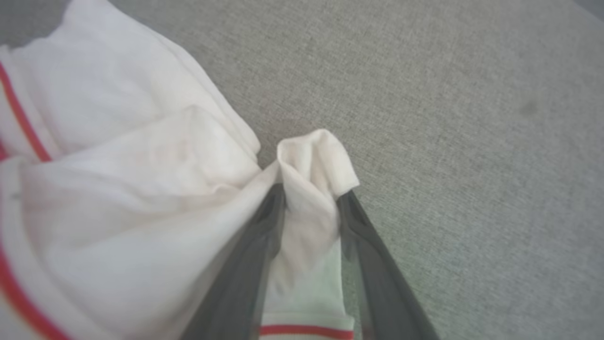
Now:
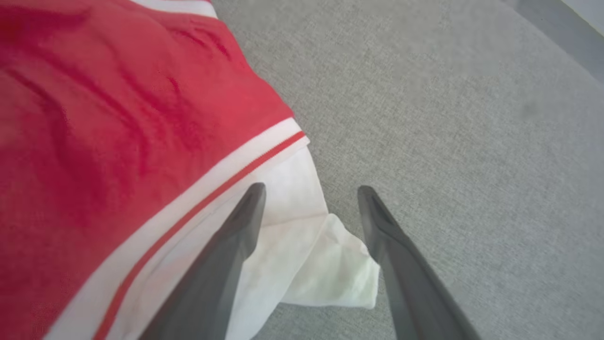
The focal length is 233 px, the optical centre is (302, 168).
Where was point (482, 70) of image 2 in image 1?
[472, 45]
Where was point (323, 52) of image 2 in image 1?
[249, 52]
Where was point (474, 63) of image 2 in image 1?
[461, 38]
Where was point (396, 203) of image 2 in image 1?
hidden
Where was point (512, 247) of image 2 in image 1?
[525, 281]
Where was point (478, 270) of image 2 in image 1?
[478, 317]
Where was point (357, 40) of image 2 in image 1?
[295, 29]
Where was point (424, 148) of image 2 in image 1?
[395, 163]
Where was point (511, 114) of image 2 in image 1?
[516, 99]
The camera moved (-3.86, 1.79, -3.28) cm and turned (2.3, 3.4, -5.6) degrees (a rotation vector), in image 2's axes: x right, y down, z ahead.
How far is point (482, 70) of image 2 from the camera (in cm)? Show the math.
Same point in image 1: (472, 45)
Lens distortion: small
Without the rotation = (472, 45) rotated by (-2.3, -3.4, 5.6) degrees = (459, 77)
Parallax in x = 459 - 482 = -23 px
Pixels from centre = 459 - 302 = 157 px
Depth = (focal length × move right - pixels from centre × move ahead) / parallax = (233 × (-3.86) - 157 × (-3.28)) / (-23) = (-899.38 - (-514.96)) / (-23) = -384.42 / (-23) = 16.7 cm
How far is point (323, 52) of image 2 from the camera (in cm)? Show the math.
Same point in image 1: (249, 52)
Lens distortion: small
Without the rotation = (249, 52) rotated by (-2.3, -3.4, 5.6) degrees = (247, 57)
Parallax in x = 247 - 323 = -76 px
Pixels from centre = 247 - 302 = -55 px
Depth = (focal length × move right - pixels from centre × move ahead) / parallax = (233 × (-3.86) - (-55) × (-3.28)) / (-76) = (-899.38 - 180.4) / (-76) = -1079.78 / (-76) = 14.2 cm
